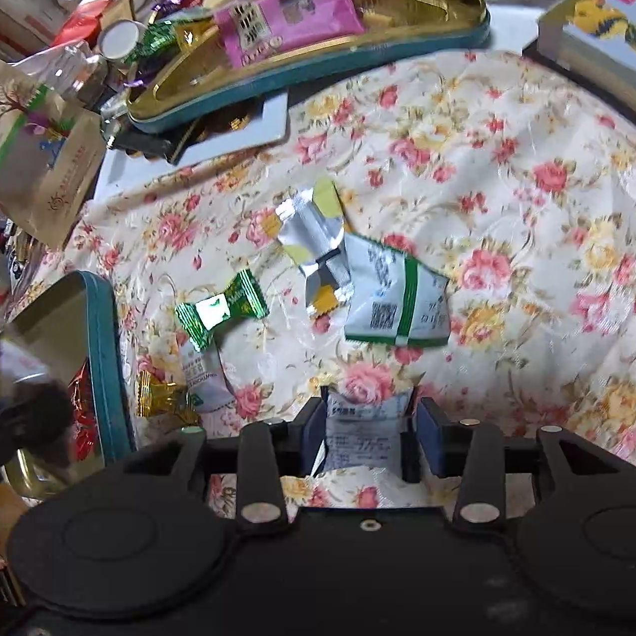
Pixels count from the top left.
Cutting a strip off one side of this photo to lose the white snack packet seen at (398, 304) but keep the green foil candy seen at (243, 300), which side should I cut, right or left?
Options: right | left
right
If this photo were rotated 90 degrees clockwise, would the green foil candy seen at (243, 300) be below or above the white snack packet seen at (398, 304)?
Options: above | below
above
